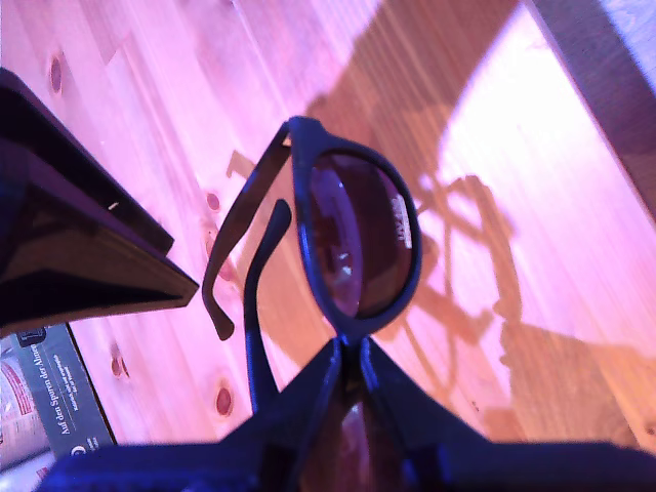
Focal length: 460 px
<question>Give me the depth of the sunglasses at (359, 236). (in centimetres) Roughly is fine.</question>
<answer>14</answer>
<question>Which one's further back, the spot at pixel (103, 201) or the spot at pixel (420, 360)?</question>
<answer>spot at pixel (420, 360)</answer>
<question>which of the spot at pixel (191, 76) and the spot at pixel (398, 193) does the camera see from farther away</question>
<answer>spot at pixel (191, 76)</answer>
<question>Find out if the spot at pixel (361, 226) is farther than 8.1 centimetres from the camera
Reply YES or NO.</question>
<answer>YES</answer>
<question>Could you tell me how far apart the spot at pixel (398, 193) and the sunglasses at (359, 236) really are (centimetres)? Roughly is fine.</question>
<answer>2</answer>
